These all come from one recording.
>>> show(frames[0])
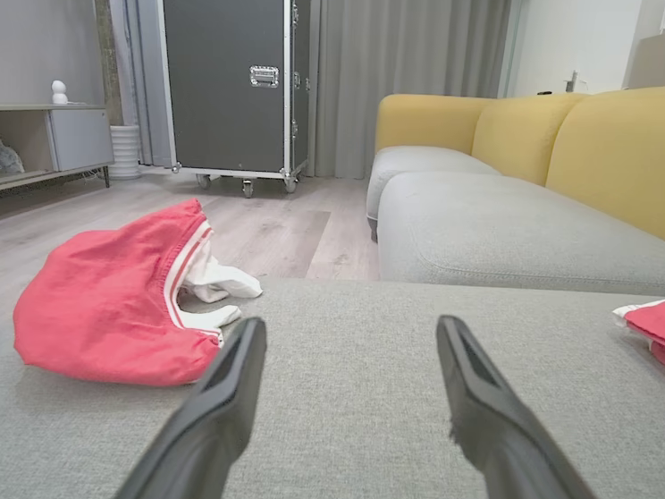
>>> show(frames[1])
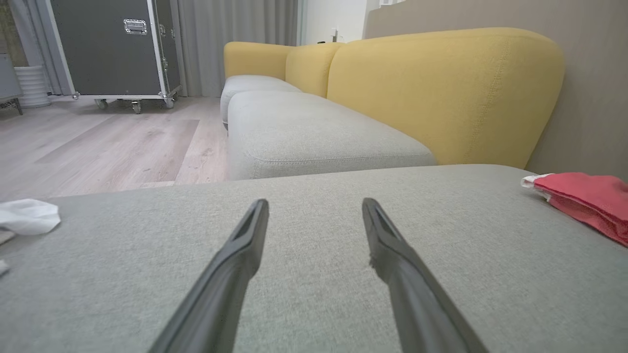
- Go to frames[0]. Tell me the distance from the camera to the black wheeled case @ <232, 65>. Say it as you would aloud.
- Nine feet
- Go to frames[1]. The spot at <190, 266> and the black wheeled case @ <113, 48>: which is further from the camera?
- The black wheeled case @ <113, 48>
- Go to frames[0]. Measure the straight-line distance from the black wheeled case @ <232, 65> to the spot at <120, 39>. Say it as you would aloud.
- Five feet
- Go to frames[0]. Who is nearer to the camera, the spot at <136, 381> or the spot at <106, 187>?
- The spot at <136, 381>
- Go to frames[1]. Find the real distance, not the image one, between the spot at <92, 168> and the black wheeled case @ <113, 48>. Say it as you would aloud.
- Four feet
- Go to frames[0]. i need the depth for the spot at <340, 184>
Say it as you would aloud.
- Eleven feet
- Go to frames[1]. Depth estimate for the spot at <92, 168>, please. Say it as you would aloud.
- Four feet
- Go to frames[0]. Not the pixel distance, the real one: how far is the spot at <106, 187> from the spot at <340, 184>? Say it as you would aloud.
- Five feet
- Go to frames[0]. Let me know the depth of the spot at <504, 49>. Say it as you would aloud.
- Twelve feet
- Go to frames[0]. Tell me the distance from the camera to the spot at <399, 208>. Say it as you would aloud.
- Four feet
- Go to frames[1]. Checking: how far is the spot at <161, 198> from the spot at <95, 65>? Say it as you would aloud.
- Eight feet
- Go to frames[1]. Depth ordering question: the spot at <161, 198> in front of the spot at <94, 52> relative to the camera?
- Yes
